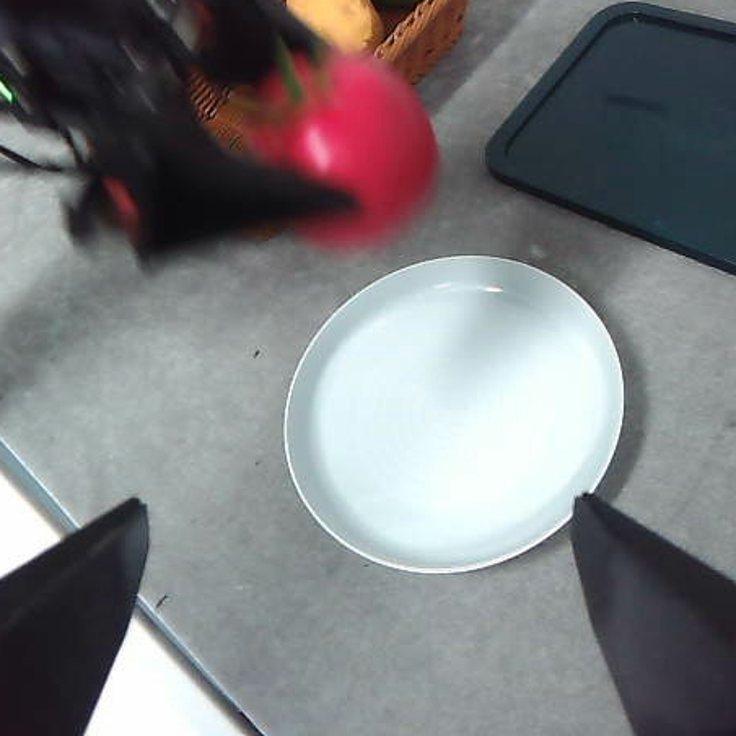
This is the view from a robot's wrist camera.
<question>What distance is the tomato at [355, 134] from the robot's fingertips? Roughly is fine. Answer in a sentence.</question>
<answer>The tomato at [355, 134] is 18 centimetres away.</answer>
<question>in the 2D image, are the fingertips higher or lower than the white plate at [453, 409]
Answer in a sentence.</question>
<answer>In the 2D image, the fingertips appear lower than the white plate at [453, 409].</answer>
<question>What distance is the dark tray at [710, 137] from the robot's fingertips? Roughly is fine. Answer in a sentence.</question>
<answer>The dark tray at [710, 137] is 40 centimetres away.</answer>
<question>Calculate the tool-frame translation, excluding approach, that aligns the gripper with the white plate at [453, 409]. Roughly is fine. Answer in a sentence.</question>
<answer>Move the gripper 5 centimetres right and 11 centimetres down.</answer>
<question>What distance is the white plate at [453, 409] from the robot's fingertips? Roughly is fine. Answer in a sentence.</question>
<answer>The white plate at [453, 409] is 29 centimetres away.</answer>
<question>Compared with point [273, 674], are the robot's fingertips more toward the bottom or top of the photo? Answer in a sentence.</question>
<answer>The robot's fingertips are closer to the top edge than point [273, 674].</answer>
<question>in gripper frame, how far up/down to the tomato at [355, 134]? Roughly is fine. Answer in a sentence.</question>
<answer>The up/down offset of the tomato at [355, 134] from the tool axis, in gripper coordinates, is 5 centimetres up.</answer>
